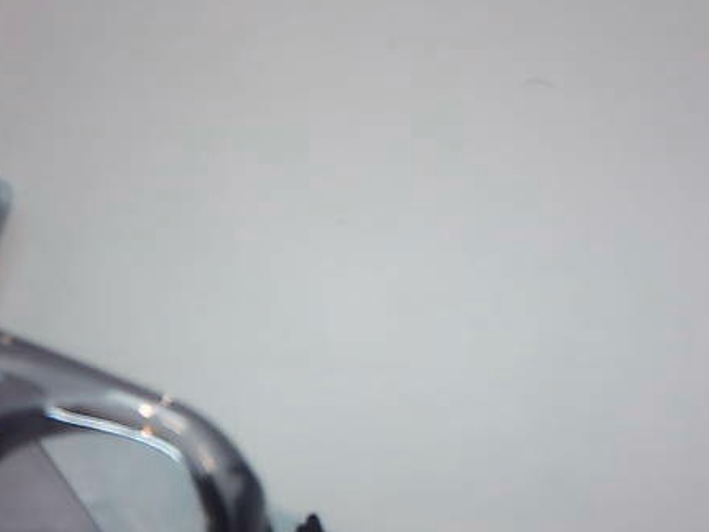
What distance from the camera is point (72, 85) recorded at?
10.02 inches

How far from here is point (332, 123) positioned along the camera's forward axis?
233 millimetres

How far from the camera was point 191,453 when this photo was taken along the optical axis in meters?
0.169

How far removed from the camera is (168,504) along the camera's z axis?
0.162 m

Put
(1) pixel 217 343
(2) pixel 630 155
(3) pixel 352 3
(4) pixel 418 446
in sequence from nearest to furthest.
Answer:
(4) pixel 418 446, (1) pixel 217 343, (2) pixel 630 155, (3) pixel 352 3

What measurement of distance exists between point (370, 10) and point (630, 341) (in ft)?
0.512

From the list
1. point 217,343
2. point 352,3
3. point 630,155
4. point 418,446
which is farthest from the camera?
point 352,3

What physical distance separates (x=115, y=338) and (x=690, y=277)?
150 millimetres

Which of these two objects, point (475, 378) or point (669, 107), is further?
point (669, 107)

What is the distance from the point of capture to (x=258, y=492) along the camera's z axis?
160mm

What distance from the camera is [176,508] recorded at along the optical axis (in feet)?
0.529

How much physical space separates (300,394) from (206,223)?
64 millimetres

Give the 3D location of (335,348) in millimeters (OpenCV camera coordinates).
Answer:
(-5, 21, 183)

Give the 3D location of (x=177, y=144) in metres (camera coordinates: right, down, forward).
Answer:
(-0.057, -0.039, 0.232)

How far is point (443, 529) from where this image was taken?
155mm

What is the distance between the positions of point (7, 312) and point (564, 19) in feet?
0.667

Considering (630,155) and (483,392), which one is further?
(630,155)

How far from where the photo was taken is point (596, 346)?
0.178 meters

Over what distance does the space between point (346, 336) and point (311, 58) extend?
114 mm

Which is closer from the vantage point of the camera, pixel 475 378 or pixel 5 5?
pixel 475 378

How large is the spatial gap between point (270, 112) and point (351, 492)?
130mm

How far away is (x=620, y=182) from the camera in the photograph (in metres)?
0.208

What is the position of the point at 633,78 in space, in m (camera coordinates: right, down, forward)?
(0.089, -0.060, 0.234)
